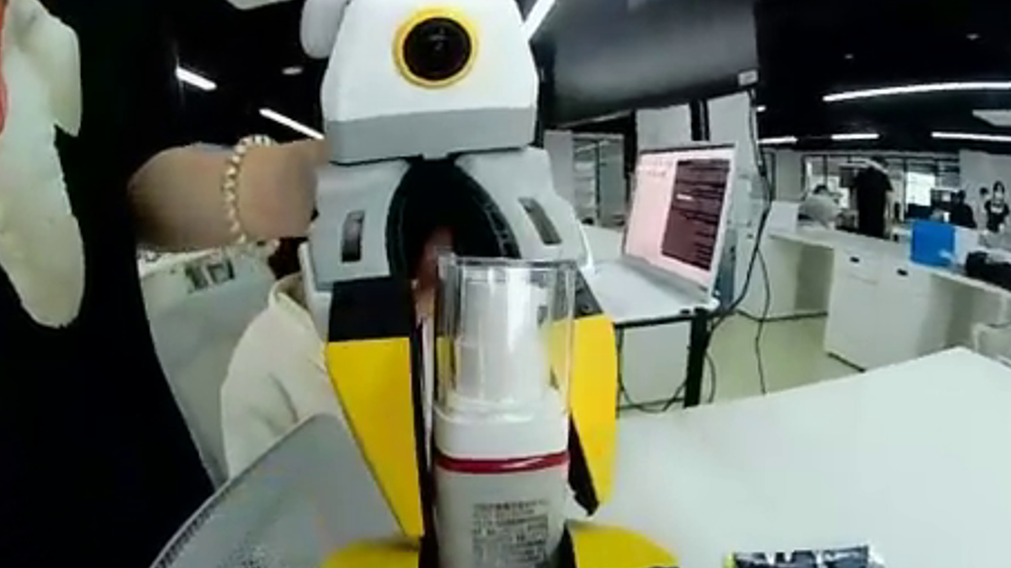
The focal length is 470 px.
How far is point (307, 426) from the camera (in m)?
0.291
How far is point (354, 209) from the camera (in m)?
0.146
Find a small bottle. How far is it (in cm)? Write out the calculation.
Pixel: (504, 309)
Edge pixels: (435, 479), (567, 483)
Size in pixels = √((567 − 435)² + (483 − 479)²) = 132 px
Actual size ≈ 2.7 cm
Distance from the camera = focal length × actual size ÷ size in pixels = 470 × 2.7 ÷ 132 = 9.6 cm
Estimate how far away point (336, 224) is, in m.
0.141
